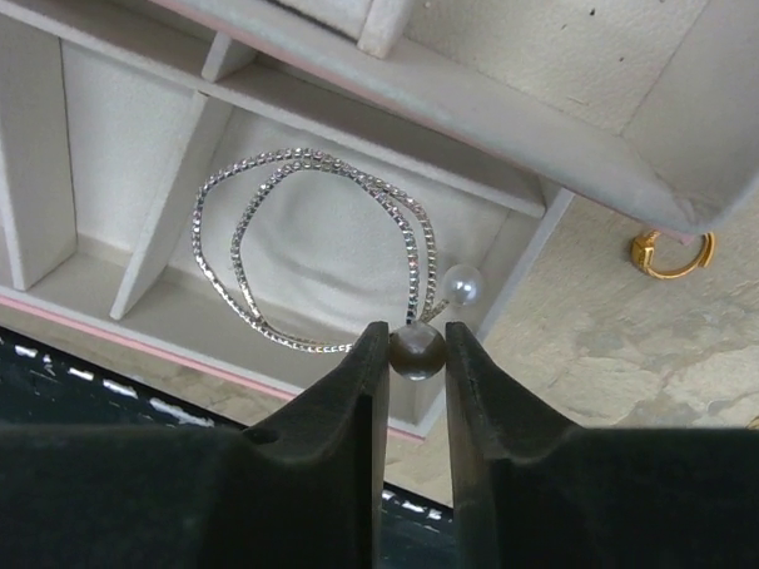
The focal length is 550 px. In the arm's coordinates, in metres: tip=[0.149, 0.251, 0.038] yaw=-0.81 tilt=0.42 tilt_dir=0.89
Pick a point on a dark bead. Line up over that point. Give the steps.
Dark bead: at (416, 350)
Where the gripper would land: (417, 332)
Error right in the image ≈ 0.001 m
Error up in the image ≈ 0.006 m, ignoring height (the point only appears below the landing spot because of the viewpoint)
Image right, in the arm's axes = (cos(yaw), sin(yaw)) = (cos(-0.81), sin(-0.81)) = (0.689, -0.724)
Image up, in the arm's axes = (-sin(yaw), cos(yaw)) = (0.724, 0.689)
Move = error right * image right + error up * image up = 0.001 * (0.689, -0.724) + 0.006 * (0.724, 0.689) = (0.005, 0.003) m
Target = tip + move = (0.149, 0.251) + (0.005, 0.003) = (0.154, 0.254) m
Distance to move = sqrt(0.005^2 + 0.003^2) = 0.006 m
Already lined up (within 0.02 m)? 0.006 < 0.02, so yes
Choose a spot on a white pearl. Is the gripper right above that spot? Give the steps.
White pearl: at (460, 285)
Where the gripper would land: (417, 332)
Error right in the image ≈ 0.011 m
Error up in the image ≈ 0.009 m
Image right, in the arm's axes = (cos(yaw), sin(yaw)) = (cos(-0.81), sin(-0.81)) = (0.689, -0.724)
Image up, in the arm's axes = (-sin(yaw), cos(yaw)) = (0.724, 0.689)
Move = error right * image right + error up * image up = 0.011 * (0.689, -0.724) + 0.009 * (0.724, 0.689) = (0.014, -0.002) m
Target = tip + move = (0.149, 0.251) + (0.014, -0.002) = (0.163, 0.249) m
Distance to move = sqrt(0.014^2 + (-0.002)^2) = 0.014 m
Lined up (within 0.02 m)? 0.014 < 0.02, so yes
